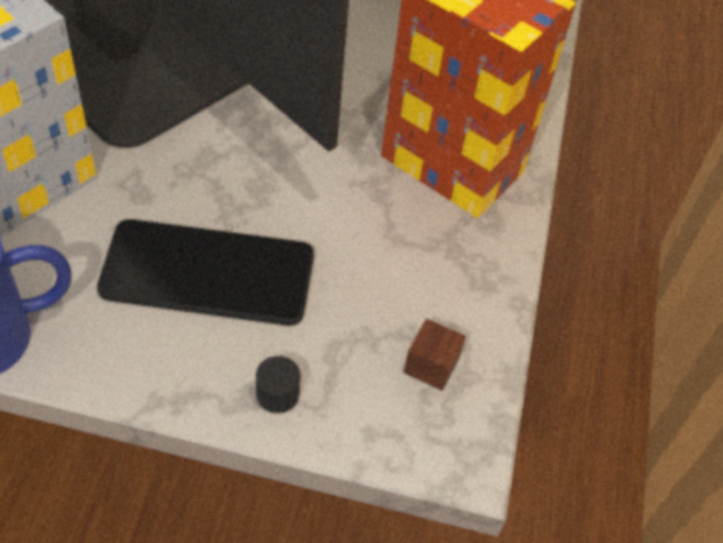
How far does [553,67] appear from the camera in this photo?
2.340 ft

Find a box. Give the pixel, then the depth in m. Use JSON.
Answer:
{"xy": [470, 76], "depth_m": 0.685}

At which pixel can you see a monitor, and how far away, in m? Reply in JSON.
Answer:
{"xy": [223, 0], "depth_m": 0.698}

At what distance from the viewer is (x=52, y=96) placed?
0.68 m

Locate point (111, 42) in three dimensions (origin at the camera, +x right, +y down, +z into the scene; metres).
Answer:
(-0.203, -0.187, 0.816)

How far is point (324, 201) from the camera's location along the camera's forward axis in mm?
775

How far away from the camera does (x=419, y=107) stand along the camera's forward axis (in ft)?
2.42

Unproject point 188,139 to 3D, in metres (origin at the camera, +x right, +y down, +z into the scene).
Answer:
(-0.138, -0.105, 0.803)

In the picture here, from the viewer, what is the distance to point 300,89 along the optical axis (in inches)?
26.95

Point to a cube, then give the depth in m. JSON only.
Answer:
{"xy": [433, 354], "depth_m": 0.667}

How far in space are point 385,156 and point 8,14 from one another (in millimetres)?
303

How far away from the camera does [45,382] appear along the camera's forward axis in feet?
2.18

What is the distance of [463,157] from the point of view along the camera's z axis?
74.2cm

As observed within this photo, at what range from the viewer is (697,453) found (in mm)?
1170
